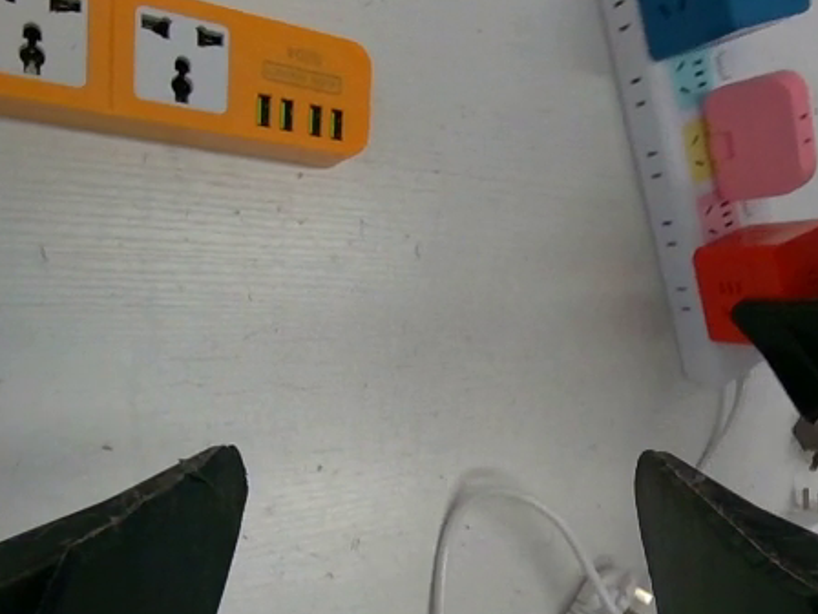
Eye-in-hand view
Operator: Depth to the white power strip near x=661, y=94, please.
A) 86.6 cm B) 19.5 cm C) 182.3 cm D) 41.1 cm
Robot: D)
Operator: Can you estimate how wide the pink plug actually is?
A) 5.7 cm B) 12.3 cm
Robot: A)
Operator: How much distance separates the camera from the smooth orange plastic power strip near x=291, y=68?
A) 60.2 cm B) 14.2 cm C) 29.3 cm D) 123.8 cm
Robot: C)
